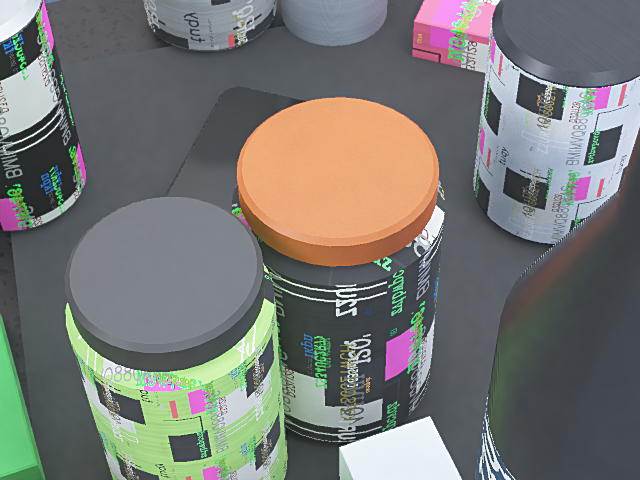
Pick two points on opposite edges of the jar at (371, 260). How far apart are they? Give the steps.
Actual size ≈ 6.4 cm
Edge pixels: (273, 285), (441, 244)
Size in the image = √((441 - 273)² + (285 - 244)²) = 173 px
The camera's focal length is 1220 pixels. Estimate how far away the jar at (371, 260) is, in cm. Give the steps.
Distance from the camera = focal length × actual size / size in the image = 1220 × 6.4 / 173 = 45.1 cm
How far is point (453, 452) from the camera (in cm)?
51.3
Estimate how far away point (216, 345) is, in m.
0.39
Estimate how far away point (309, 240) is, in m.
0.42
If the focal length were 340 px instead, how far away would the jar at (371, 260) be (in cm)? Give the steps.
Distance from the camera = focal length × actual size / size in the image = 340 × 6.4 / 173 = 12.6 cm
